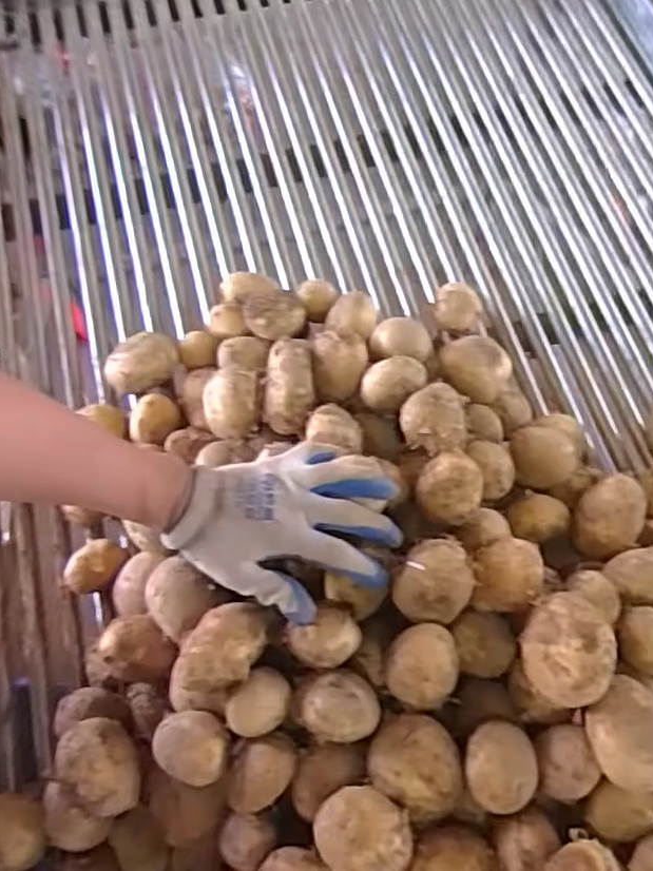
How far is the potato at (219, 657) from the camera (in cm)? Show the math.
Endpoints: (249, 602), (181, 710)
True size ~ 9.6 cm
Apparent size = sqrt((249 - 181)**2 + (710 - 602)**2) = 128 px
Focal length ~ 690 px
Depth = focal length * true size / apparent size = 690 * 9.6 / 128 = 51.8 cm
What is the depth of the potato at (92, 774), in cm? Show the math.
Endpoints: (100, 717), (101, 818)
True size ~ 7.5 cm
Apparent size = sqrt((101 - 100)**2 + (818 - 717)**2) = 101 px
Depth = focal length * true size / apparent size = 690 * 7.5 / 101 = 51.2 cm
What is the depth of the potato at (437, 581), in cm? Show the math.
Endpoints: (441, 538), (441, 624)
True size ~ 6.6 cm
Apparent size = 624 - 538 = 86 px
Depth = focal length * true size / apparent size = 690 * 6.6 / 86 = 53.0 cm
